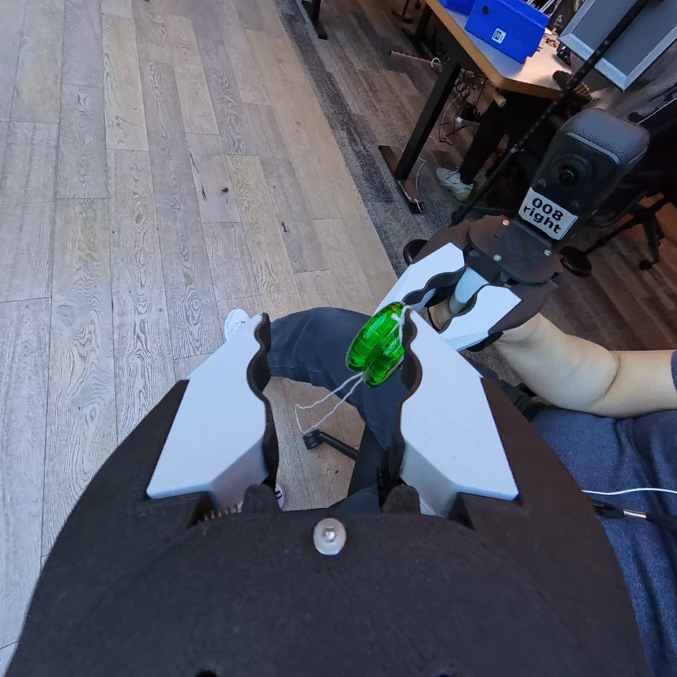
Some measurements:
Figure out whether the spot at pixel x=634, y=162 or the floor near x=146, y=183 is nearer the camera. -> The closer one is the spot at pixel x=634, y=162.
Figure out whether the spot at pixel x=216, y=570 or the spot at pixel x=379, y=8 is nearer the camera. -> The closer one is the spot at pixel x=216, y=570.
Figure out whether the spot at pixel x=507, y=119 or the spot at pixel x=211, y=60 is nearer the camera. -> The closer one is the spot at pixel x=507, y=119.
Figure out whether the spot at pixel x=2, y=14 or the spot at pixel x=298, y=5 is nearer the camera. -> The closer one is the spot at pixel x=2, y=14.
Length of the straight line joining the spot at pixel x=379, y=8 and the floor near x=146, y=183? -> Around 3.44 m, point to point.
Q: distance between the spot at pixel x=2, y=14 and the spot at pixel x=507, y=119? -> ~2.55 m
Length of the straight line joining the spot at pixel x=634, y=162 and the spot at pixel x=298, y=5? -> Roughly 3.57 m in a straight line.
